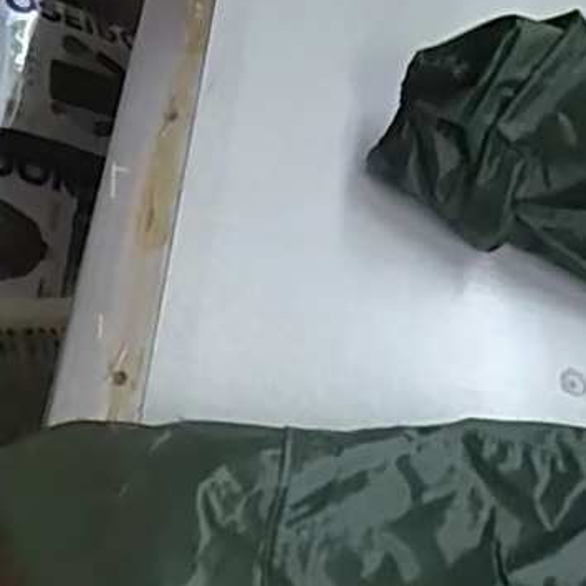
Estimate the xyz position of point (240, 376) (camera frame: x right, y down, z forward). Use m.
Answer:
(-0.029, 0.045, 0.521)

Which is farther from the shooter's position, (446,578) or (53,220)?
(53,220)

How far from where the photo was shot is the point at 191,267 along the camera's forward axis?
1.785 feet

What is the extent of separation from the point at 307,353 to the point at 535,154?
17.1 centimetres

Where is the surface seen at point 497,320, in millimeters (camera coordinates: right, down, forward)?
(119, 15, 568)

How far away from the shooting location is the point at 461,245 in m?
0.580

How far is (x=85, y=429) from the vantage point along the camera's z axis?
1.497ft

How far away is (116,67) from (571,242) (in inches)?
28.53

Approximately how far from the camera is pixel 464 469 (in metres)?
0.463

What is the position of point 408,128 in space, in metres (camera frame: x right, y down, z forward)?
(0.068, -0.098, 0.557)

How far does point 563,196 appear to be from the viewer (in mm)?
548

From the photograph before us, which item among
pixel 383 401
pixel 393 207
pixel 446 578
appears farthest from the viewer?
pixel 393 207

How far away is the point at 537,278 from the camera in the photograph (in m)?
0.582

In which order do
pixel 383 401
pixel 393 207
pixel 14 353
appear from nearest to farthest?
pixel 383 401
pixel 393 207
pixel 14 353

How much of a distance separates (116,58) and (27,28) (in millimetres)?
124

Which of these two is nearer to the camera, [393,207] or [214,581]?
[214,581]

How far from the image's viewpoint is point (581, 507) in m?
0.476

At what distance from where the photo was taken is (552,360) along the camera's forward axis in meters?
0.562

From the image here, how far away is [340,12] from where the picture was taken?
2.162 feet

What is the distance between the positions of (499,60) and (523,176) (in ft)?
0.225

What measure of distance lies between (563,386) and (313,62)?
26.4 centimetres

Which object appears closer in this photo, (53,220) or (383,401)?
(383,401)

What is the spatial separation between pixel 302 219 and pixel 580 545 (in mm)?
233
